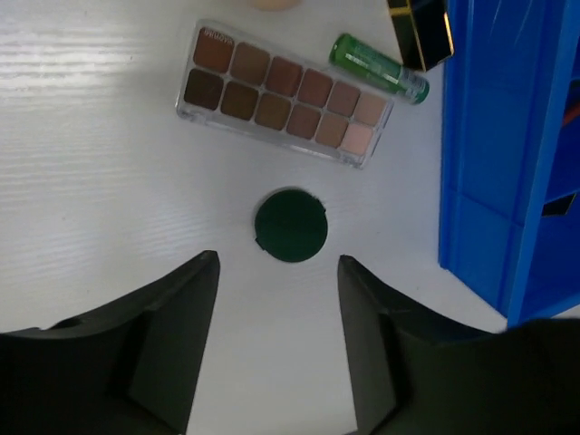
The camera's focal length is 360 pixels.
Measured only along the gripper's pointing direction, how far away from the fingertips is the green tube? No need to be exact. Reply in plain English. Around 125 mm to go.
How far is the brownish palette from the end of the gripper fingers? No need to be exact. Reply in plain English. I estimate 111 mm.
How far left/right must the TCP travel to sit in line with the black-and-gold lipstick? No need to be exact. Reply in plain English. 81 mm to the right, more or less.
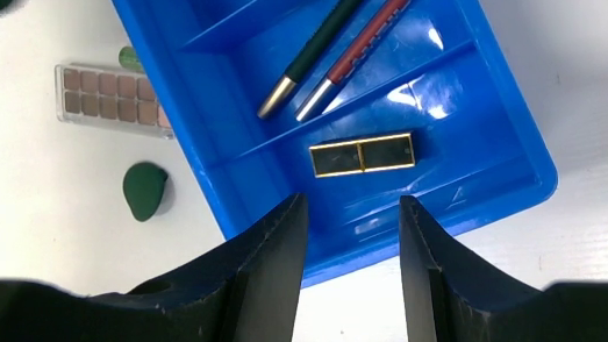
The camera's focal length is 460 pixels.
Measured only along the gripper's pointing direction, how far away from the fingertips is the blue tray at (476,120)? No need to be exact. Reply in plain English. Around 130 mm to go.
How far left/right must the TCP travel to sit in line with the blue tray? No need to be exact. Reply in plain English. 76 mm to the right, more or less.
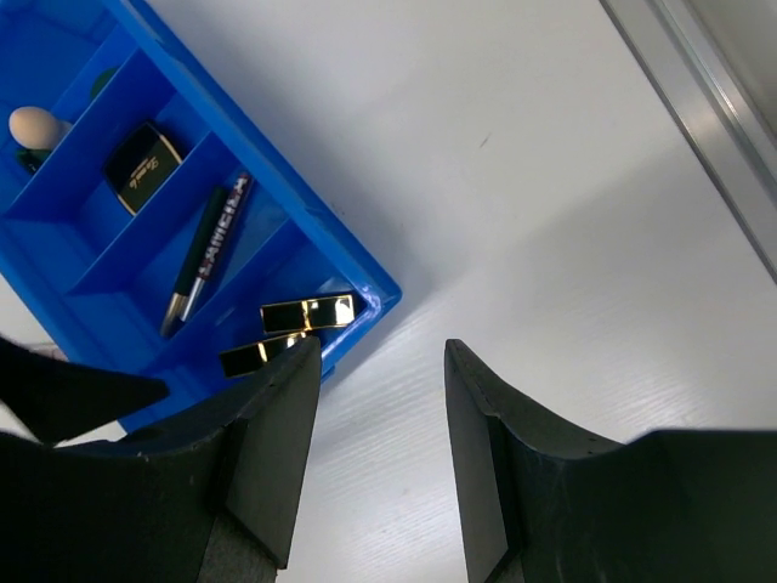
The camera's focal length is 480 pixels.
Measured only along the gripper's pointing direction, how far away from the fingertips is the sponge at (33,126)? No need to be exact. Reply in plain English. Around 243 mm to go.
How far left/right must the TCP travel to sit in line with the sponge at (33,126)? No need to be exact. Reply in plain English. 276 mm to the left, more or less.
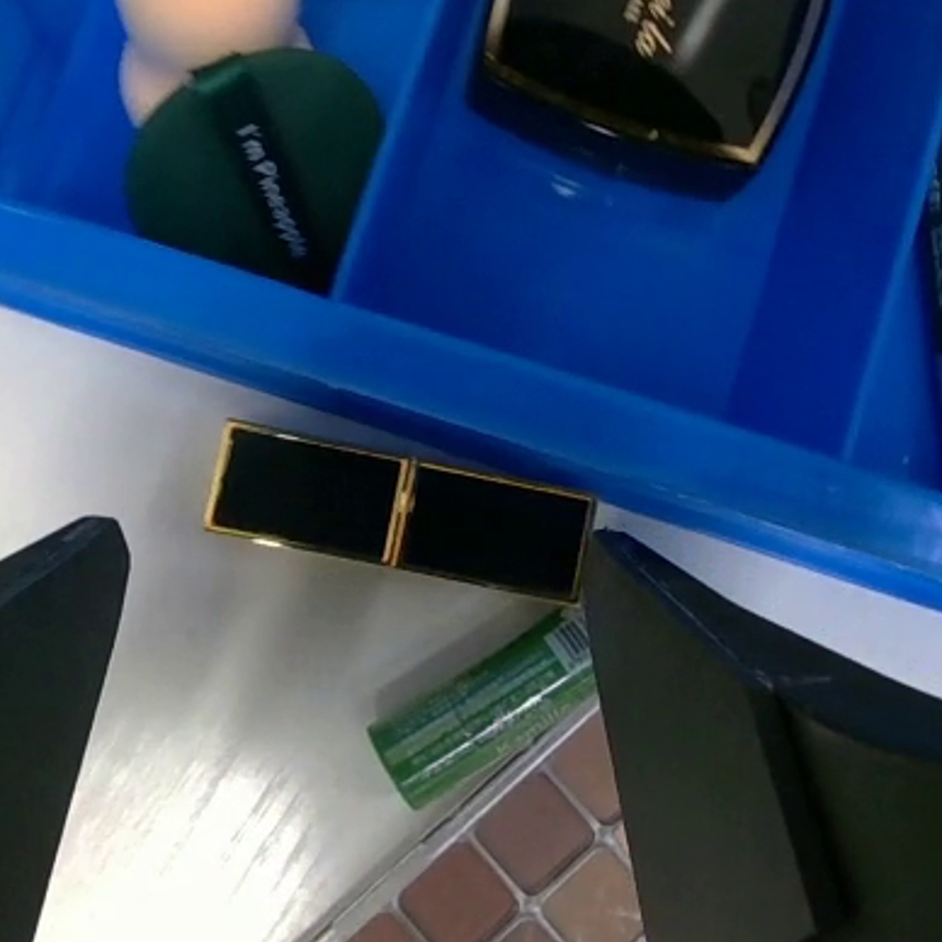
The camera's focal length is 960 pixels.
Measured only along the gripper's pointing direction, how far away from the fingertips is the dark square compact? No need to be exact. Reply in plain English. Around 111 mm to go.
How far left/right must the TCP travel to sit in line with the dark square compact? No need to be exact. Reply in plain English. 61 mm to the right, more or less.
